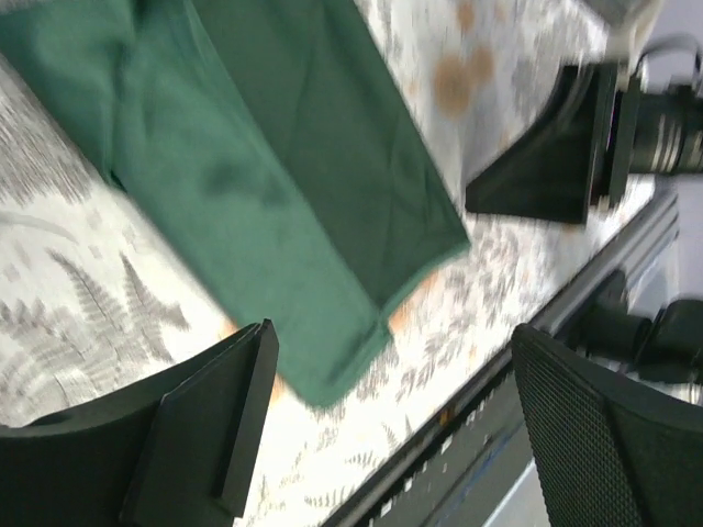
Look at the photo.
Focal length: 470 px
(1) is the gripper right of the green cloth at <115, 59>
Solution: Yes.
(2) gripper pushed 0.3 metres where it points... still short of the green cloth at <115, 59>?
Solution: No.
